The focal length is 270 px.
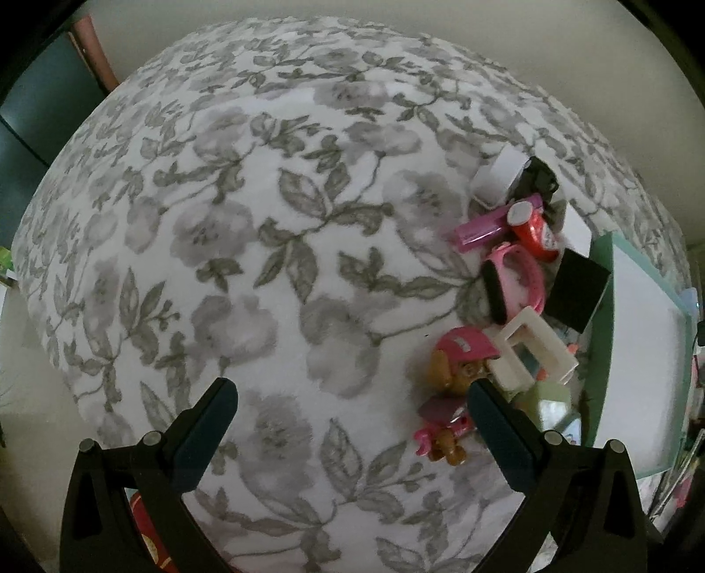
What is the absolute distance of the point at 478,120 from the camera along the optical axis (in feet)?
0.681

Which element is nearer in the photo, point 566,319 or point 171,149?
point 566,319

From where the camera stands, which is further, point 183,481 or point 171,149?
point 171,149

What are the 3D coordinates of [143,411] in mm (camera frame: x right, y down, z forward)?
(-152, 79, 143)

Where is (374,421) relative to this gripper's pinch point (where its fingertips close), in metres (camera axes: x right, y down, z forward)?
(0.014, 0.036, 0.019)

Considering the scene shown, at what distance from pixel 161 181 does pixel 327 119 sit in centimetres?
16.4

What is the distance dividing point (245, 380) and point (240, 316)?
4.0 cm

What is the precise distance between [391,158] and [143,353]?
24.2 centimetres

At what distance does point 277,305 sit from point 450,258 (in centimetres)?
11.8

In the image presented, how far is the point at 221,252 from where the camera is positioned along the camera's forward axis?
0.171 metres

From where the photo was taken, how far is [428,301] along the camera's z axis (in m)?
0.167

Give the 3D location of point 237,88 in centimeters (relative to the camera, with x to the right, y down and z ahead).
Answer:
(-13.1, -24.6, 21.8)

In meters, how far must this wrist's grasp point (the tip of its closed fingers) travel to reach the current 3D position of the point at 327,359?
0.030

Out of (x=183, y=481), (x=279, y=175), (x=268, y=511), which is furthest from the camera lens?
(x=279, y=175)

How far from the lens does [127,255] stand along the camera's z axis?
16.9 centimetres

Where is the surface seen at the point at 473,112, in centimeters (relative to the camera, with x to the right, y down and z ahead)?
(12.7, -19.9, 21.0)

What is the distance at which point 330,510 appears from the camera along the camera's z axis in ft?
0.441

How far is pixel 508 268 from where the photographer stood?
173 millimetres

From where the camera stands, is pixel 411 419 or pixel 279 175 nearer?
pixel 411 419

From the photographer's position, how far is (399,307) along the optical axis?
0.165 m

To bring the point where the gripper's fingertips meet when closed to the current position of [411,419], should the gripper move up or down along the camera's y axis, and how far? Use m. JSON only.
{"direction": "down", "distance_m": 0.036}

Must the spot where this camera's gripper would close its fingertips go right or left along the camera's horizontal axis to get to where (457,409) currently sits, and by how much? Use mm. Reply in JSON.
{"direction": "right", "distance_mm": 54}

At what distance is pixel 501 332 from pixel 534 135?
0.242 m

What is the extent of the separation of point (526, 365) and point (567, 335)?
6.1 centimetres

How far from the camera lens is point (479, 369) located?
0.130 m

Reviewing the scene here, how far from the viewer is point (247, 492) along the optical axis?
13.5cm

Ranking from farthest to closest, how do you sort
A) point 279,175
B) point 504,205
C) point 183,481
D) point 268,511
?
point 279,175
point 504,205
point 268,511
point 183,481
